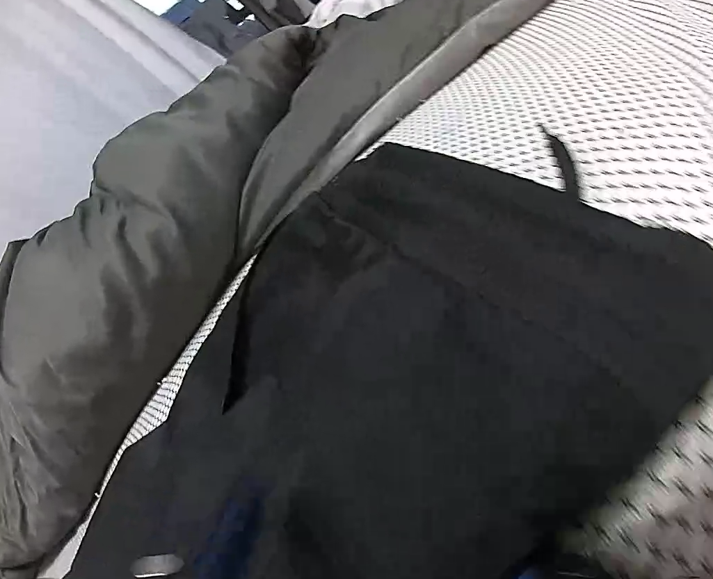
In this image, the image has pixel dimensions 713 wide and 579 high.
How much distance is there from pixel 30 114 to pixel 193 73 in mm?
674

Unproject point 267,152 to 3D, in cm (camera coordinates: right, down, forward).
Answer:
(-9.9, -15.8, 46.0)

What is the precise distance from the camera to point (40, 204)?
1.334m

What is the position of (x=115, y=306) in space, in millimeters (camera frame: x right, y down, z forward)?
(-269, 10, 424)

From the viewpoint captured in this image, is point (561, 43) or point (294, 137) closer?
point (561, 43)

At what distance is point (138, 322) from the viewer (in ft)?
1.423

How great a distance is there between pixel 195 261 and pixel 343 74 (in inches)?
10.37

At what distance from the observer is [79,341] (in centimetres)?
42.2

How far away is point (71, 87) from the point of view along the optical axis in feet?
3.986

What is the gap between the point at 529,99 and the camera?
25.1cm

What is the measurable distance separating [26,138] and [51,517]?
146.6 centimetres

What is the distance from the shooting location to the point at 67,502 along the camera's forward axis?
0.466 meters

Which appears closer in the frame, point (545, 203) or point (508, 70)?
point (545, 203)

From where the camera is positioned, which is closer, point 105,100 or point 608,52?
point 608,52

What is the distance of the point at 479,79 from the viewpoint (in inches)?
12.92

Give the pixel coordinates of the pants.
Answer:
[449, 384]

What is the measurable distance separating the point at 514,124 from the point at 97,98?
1.604m

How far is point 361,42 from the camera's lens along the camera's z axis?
0.454 m
